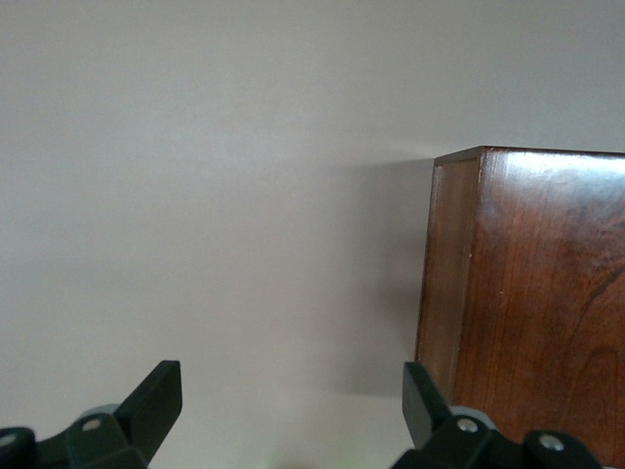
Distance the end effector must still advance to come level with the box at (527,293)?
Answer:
roughly 23.4cm
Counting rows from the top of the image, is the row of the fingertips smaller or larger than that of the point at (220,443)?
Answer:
smaller
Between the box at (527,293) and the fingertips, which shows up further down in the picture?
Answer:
the fingertips
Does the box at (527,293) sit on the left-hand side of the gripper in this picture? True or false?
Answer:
false
